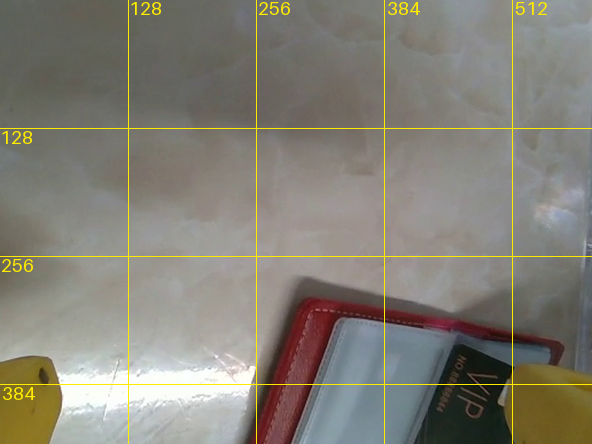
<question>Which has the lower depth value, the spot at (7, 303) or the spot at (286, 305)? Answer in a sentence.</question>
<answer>Between the spot at (7, 303) and the spot at (286, 305), the one more in the foreground is the spot at (7, 303).</answer>
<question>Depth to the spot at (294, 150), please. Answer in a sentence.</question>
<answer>Measured from the camera, the spot at (294, 150) is 137 mm away.</answer>
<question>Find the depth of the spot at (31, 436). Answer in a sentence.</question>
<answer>In camera coordinates, the spot at (31, 436) has a depth of 83 mm.</answer>
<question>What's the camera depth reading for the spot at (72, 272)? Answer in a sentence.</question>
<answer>The image puts the spot at (72, 272) at a depth of 114 mm.</answer>
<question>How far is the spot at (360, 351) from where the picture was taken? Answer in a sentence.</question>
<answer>The range from the camera to the spot at (360, 351) is 161 mm.</answer>
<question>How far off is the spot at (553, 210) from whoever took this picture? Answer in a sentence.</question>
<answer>Relative to the camera, the spot at (553, 210) sits at a depth of 209 mm.</answer>
